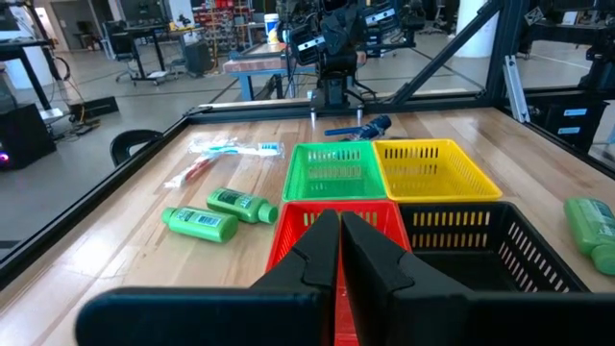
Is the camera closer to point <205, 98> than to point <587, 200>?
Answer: Nope
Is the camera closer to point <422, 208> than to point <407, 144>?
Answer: Yep
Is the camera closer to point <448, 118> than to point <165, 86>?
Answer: Yep
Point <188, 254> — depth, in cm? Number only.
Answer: 35.2
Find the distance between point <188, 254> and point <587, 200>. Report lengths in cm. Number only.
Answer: 44.4
